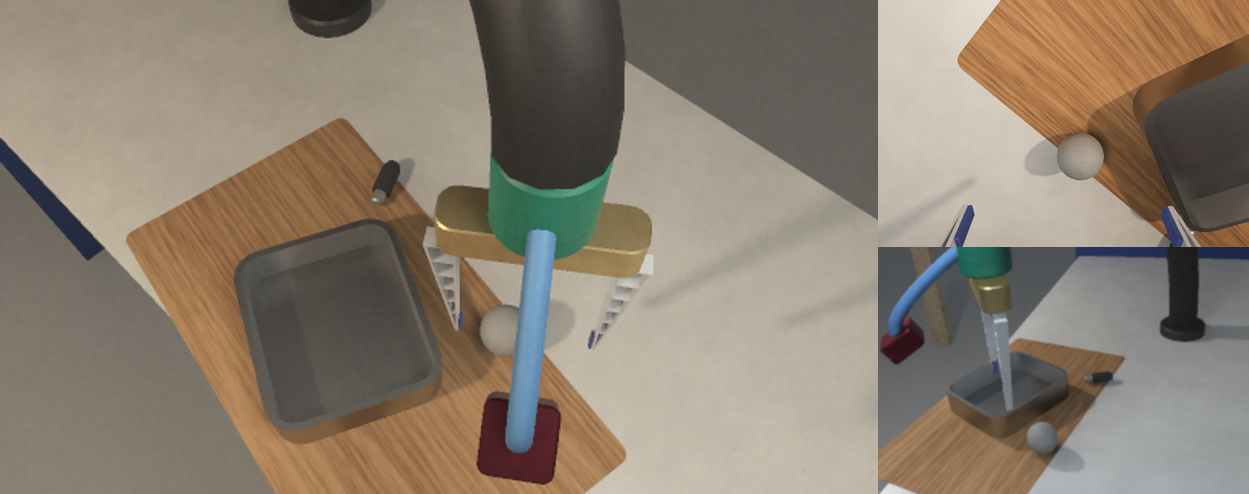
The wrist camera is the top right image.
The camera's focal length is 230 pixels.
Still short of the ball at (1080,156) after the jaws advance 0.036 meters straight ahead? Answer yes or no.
yes
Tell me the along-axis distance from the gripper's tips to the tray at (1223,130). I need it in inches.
roughly 4.5 inches
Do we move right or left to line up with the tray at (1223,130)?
right
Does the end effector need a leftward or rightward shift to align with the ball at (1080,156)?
right
